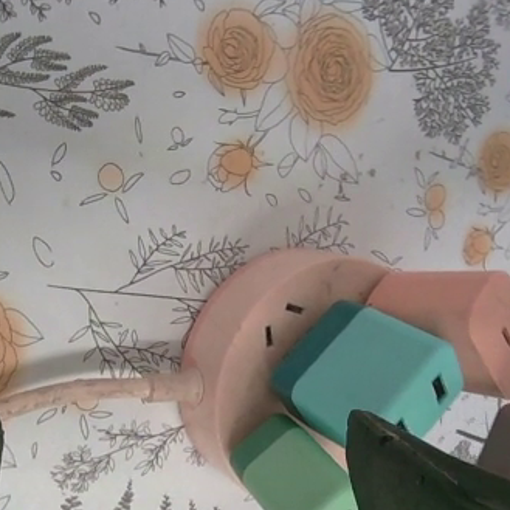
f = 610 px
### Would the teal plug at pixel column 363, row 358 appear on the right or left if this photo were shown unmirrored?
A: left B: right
B

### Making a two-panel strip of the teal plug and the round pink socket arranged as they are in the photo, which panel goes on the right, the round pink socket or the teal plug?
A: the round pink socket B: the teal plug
B

